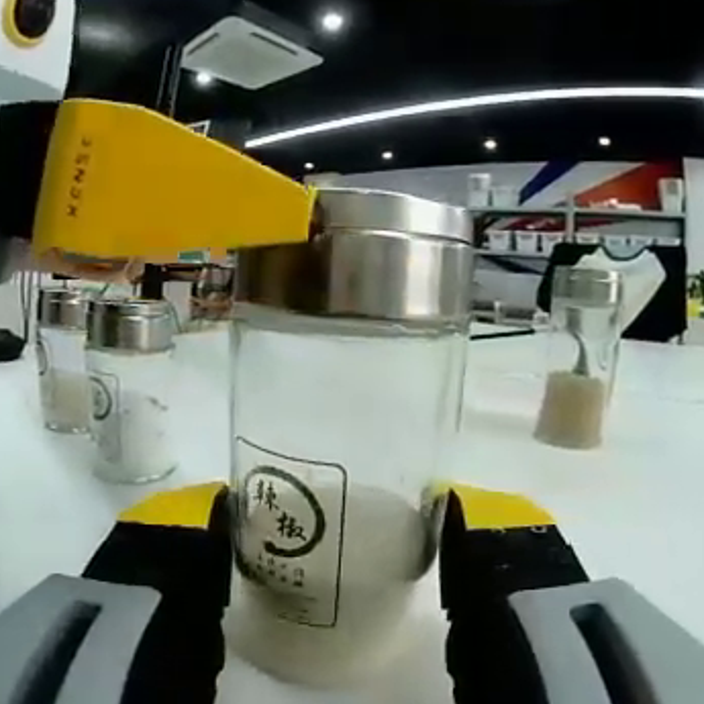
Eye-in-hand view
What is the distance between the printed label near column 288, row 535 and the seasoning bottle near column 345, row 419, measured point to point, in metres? Approx. 0.031 metres
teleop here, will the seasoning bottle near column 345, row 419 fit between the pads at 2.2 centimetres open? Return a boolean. False
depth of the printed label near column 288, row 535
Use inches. Approx. 3.3 inches
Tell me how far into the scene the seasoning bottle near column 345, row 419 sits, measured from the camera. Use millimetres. Approx. 80 millimetres
